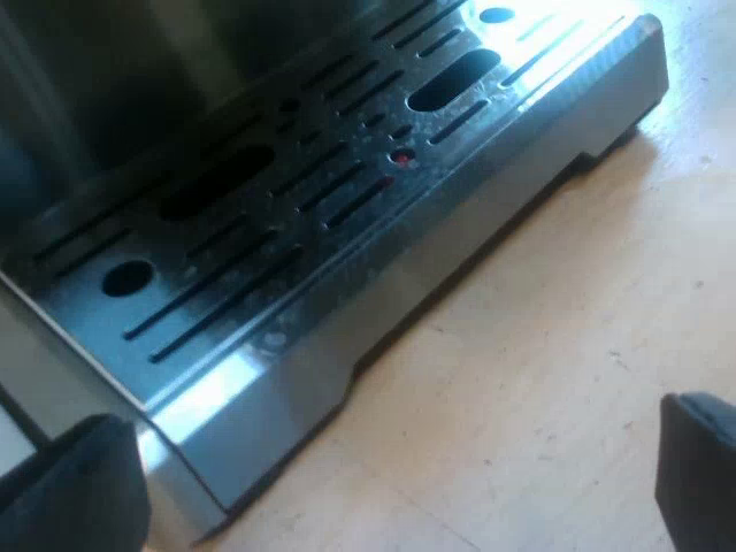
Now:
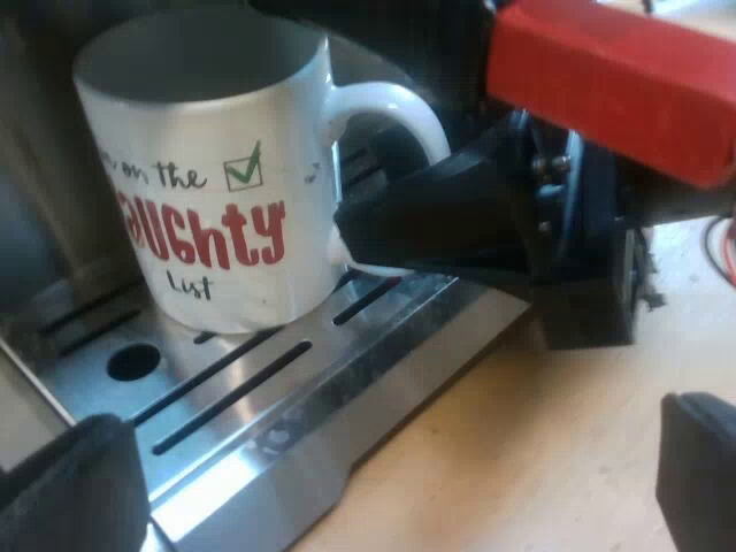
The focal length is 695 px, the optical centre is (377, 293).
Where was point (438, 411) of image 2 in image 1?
[443, 312]
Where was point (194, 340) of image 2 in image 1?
[187, 254]
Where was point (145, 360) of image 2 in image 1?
[139, 276]
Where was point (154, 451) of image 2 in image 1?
[151, 359]
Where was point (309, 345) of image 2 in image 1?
[302, 249]
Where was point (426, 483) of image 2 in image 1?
[433, 381]
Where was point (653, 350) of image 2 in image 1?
[663, 235]
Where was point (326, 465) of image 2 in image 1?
[327, 366]
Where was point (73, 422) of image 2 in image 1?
[71, 339]
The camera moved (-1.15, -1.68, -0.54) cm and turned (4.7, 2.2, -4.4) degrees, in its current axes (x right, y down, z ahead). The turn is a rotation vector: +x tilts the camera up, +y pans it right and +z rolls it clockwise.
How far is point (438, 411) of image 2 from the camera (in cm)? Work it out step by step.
Match in image 1: (443, 312)
Lens distortion: small
Without the rotation = (443, 312) rotated by (-4.7, -2.2, 4.4) degrees = (413, 373)
Disparity in y = 373 - 411 = -38 px
Pixels from centre = 373 - 293 = 80 px
Depth = (focal length · move down - pixels from centre · move ahead) / disparity = (695 · (-1.68) - 80 · (-0.54)) / (-38) = (-1167.6 - (-43.2)) / (-38) = -1124.4 / (-38) = 29.6 cm
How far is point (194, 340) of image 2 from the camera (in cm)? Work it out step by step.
Match in image 1: (187, 254)
Lens distortion: small
Without the rotation = (187, 254) rotated by (-4.7, -2.2, 4.4) degrees = (160, 295)
Disparity in y = 295 - 340 = -45 px
Pixels from centre = 295 - 293 = 2 px
Depth = (focal length · move down - pixels from centre · move ahead) / disparity = (695 · (-1.68) - 2 · (-0.54)) / (-45) = (-1167.6 - (-1.08)) / (-45) = -1166.52 / (-45) = 25.9 cm
